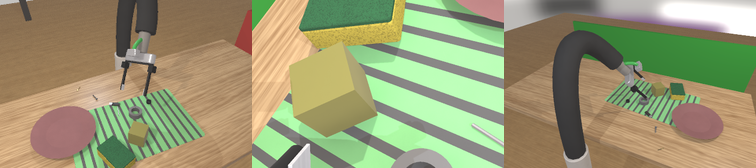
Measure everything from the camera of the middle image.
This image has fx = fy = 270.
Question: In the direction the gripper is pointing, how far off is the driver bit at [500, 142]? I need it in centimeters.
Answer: 8.5

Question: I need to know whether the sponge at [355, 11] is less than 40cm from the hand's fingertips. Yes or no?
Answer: Yes.

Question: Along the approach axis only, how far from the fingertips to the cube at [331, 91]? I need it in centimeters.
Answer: 9.5

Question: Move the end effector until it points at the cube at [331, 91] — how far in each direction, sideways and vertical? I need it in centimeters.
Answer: left: 6.2, then up: 1.3

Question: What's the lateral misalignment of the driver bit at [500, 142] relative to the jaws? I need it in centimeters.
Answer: right: 7.0

